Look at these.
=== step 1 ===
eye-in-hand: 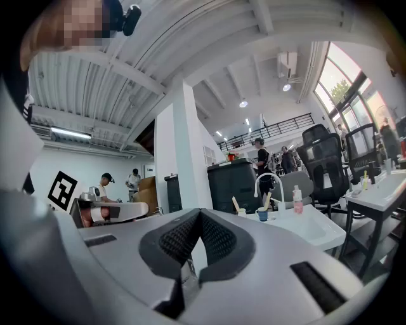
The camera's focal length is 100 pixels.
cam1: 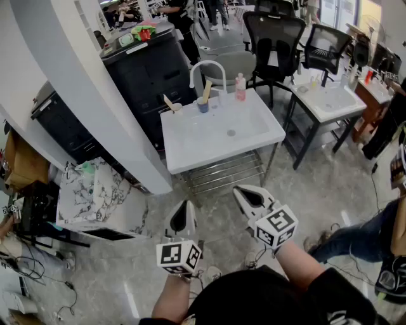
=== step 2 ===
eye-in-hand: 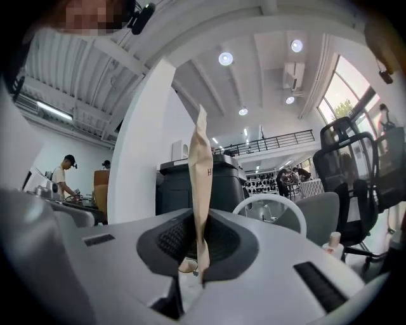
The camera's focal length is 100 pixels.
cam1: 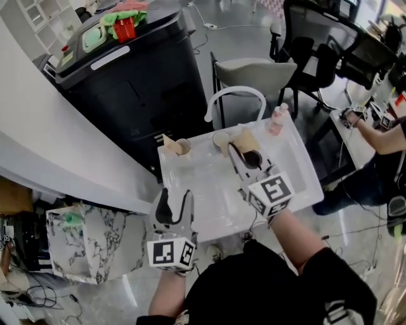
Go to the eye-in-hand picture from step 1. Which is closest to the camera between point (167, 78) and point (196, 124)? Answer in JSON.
{"value": "point (196, 124)"}
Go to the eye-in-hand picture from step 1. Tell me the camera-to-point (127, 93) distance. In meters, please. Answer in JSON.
{"value_m": 1.34}
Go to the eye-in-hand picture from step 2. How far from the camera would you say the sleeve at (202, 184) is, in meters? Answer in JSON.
{"value_m": 0.09}
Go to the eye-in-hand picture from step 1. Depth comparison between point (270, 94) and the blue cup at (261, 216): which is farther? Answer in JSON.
{"value": "point (270, 94)"}
